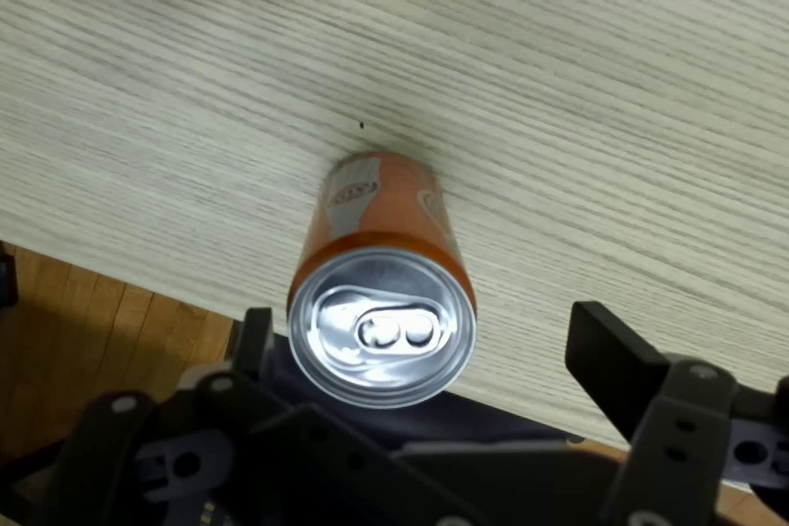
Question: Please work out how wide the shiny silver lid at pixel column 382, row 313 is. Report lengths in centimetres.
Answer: 5 centimetres.

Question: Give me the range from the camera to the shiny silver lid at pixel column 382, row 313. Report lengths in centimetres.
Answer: 16 centimetres.

